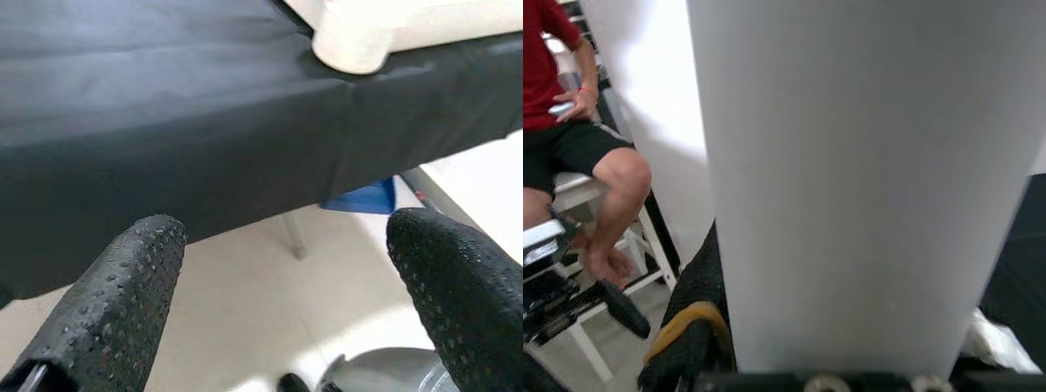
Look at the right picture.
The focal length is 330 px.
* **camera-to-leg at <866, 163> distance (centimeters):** 4
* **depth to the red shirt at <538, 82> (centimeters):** 96
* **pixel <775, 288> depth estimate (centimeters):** 6
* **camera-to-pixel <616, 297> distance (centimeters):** 32
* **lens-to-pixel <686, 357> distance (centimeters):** 6
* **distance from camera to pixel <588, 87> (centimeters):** 105
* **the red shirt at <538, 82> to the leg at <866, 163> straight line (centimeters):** 122
